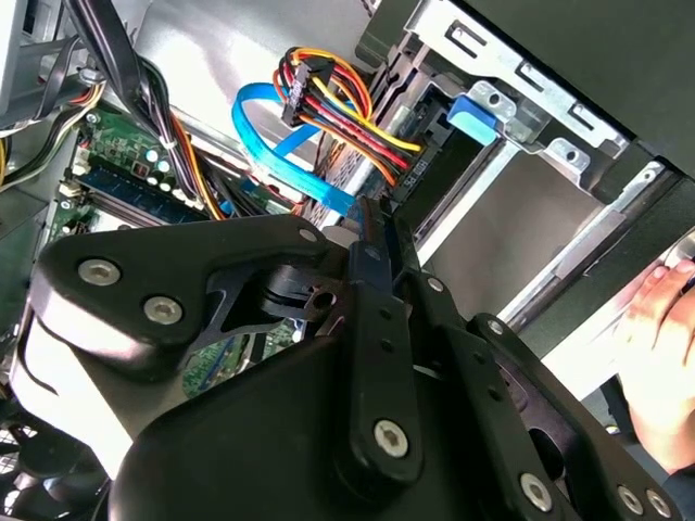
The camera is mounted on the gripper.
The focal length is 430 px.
Q: If I'm looking through this camera, how far away is the point at x=161, y=109? No need to be exact.
A: About 22 cm.
Q: How far does the point at x=54, y=98 lie from the point of view of this shot? No need to be exact.
A: About 21 cm.
Q: Looking at this photo, what's the depth of the point at x=672, y=92? No need to be exact.
A: About 12 cm.
Q: Quick one: depth of the point at x=433, y=483? No need to be exact.
A: About 7 cm.
Q: What's the distance from my viewpoint to the point at x=637, y=46? No need to be exact.
A: About 12 cm.
